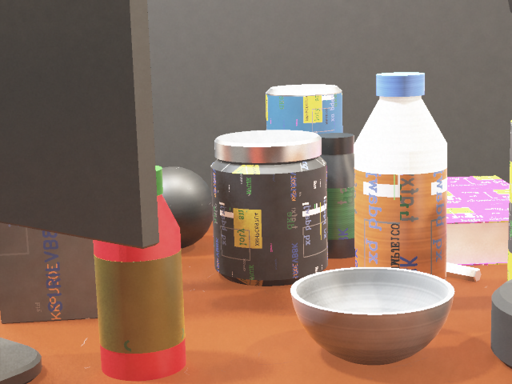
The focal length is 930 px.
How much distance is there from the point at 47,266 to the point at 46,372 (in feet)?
0.307

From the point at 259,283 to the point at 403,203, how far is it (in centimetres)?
12.7

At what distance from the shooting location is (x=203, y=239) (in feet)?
2.570

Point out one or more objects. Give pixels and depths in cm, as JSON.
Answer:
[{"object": "bowl", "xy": [372, 296], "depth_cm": 54.5}, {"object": "bottle", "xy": [401, 182], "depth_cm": 56.6}]

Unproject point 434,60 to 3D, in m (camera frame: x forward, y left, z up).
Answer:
(1.198, -0.229, 0.169)

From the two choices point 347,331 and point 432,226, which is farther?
point 432,226

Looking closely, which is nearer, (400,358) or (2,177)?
(2,177)

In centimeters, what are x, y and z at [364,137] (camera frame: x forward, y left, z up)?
(58.0, -6.8, 3.4)

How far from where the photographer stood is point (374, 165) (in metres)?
0.571

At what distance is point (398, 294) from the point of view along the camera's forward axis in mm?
541

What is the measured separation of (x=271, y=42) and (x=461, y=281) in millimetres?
592

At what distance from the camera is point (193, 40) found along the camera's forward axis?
3.774 feet

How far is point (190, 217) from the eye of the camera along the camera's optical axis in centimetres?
72.2

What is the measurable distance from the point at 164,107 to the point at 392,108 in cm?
62.3

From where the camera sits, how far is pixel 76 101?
0.322 meters

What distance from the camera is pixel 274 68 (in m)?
1.171

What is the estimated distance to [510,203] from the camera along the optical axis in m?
0.565

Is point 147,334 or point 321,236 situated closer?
point 147,334
